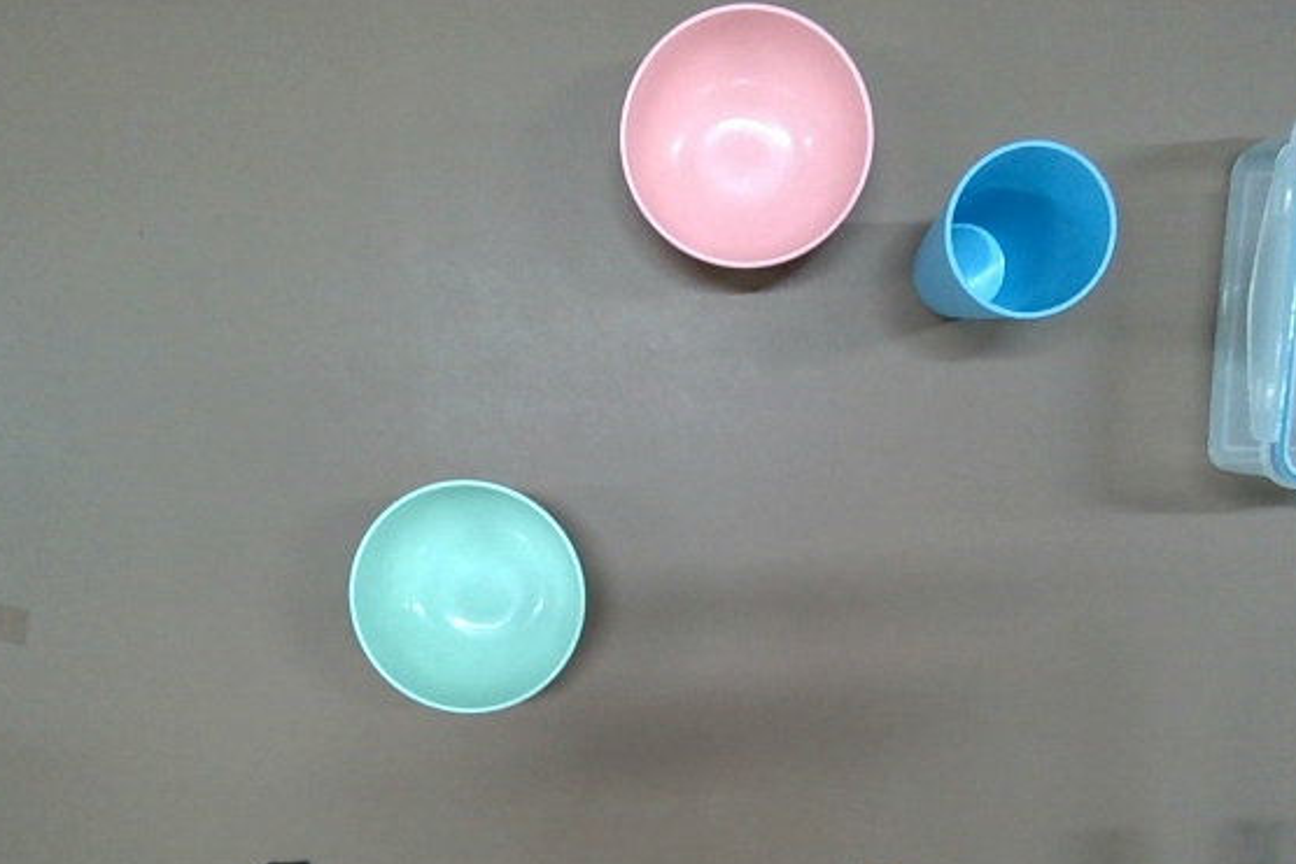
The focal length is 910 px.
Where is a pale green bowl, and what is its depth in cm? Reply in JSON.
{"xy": [467, 597], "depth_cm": 56.1}
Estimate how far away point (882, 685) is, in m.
0.571
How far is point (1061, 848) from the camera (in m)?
0.584
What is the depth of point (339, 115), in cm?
53.0
